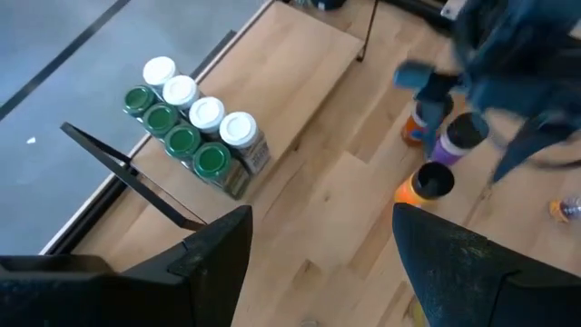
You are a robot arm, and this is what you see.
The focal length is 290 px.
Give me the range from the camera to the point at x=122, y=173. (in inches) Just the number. 12.4
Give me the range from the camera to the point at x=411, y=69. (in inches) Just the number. 11.0
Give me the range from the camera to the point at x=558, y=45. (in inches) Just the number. 8.8
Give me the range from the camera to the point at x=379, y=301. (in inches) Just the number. 16.4
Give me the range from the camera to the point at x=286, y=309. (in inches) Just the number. 16.6
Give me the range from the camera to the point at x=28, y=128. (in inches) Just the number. 58.8
